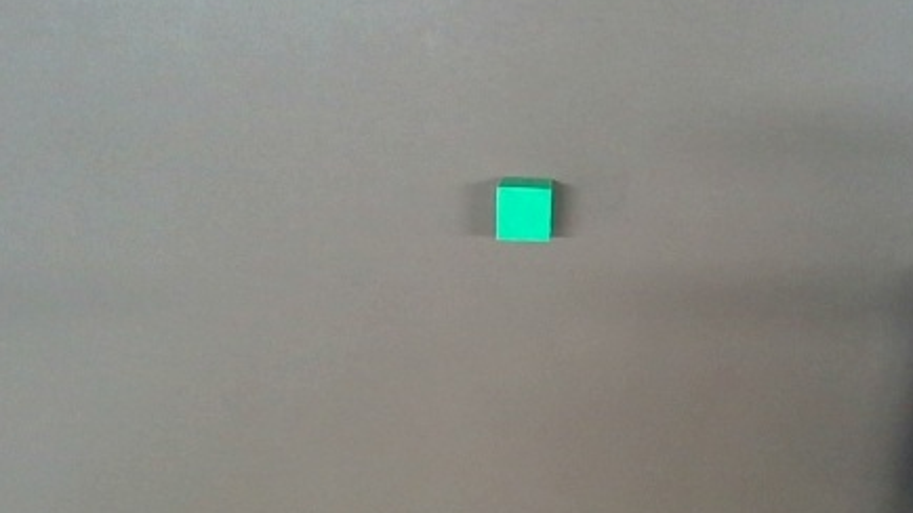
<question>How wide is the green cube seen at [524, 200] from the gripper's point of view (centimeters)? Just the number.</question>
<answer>3.5</answer>
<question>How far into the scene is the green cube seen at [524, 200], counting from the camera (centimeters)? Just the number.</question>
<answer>51.3</answer>
